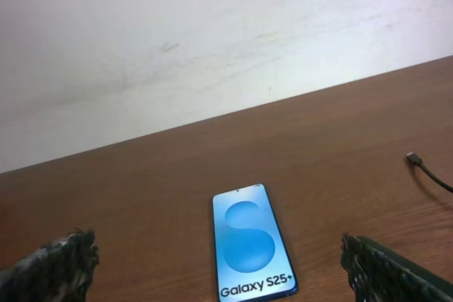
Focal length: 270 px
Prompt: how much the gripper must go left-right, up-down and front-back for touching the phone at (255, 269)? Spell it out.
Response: Right by three centimetres / down by fifteen centimetres / forward by twelve centimetres

